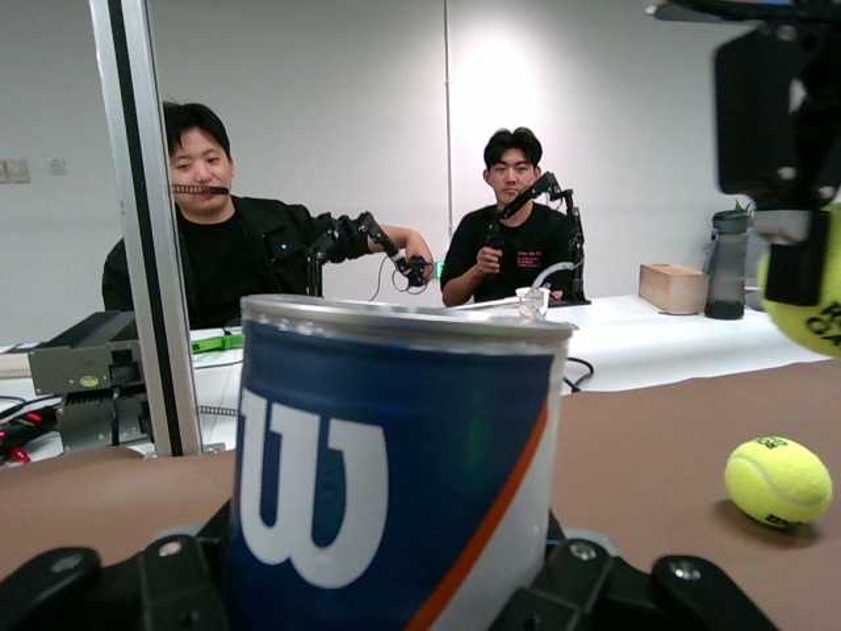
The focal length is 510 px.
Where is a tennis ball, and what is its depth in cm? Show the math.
Position in the image: (778, 480)
Opposite edges: (759, 519), (798, 443)
Size in pixels = sqrt((798 - 759)^2 + (519 - 443)^2) = 85 px
Actual size ≈ 6.6 cm
Distance from the camera = focal length * actual size / size in pixels = 510 * 6.6 / 85 = 39.6 cm
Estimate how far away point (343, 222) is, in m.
1.493
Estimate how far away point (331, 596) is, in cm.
9.1
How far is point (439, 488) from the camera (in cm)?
9.1
